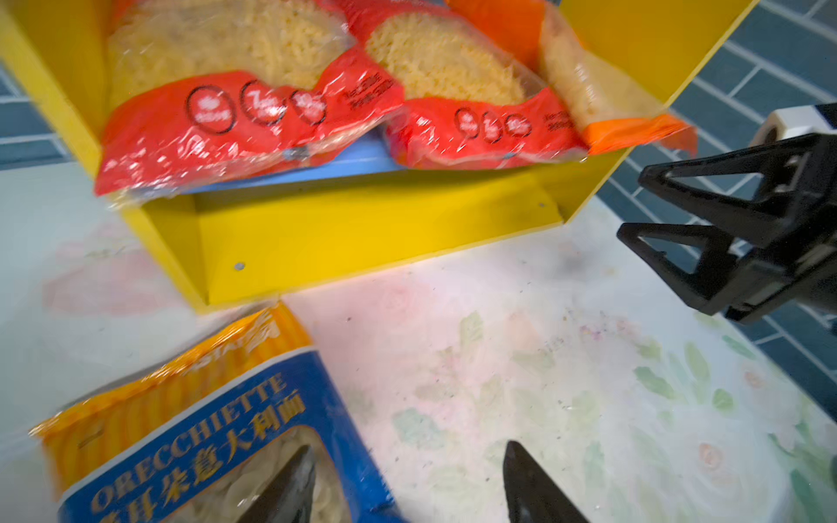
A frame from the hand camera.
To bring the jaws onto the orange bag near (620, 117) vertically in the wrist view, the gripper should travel 0.096 meters up.
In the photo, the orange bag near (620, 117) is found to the right of the gripper.
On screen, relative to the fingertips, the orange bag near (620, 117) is higher.
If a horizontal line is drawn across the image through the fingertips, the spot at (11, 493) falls below it.
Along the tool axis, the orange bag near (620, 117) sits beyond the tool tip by 0.204 meters.
